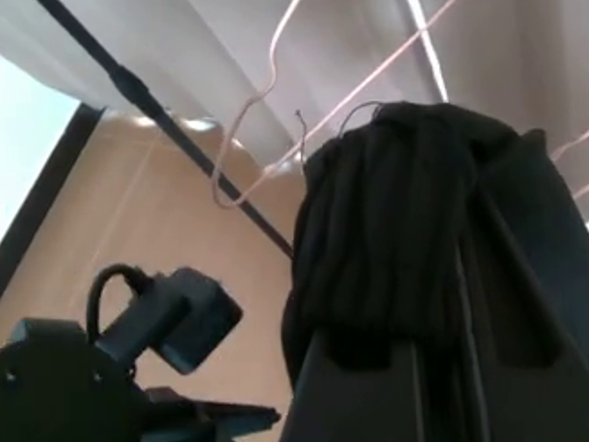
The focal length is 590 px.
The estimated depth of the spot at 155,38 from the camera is 4.0 feet.
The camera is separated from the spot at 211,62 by 4.0 feet.
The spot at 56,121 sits 6.4 feet from the camera.
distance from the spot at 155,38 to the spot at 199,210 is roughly 2.1 feet
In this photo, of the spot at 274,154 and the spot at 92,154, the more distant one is the spot at 92,154.
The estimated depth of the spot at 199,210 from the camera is 5.8 feet.
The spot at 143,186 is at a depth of 6.3 feet.
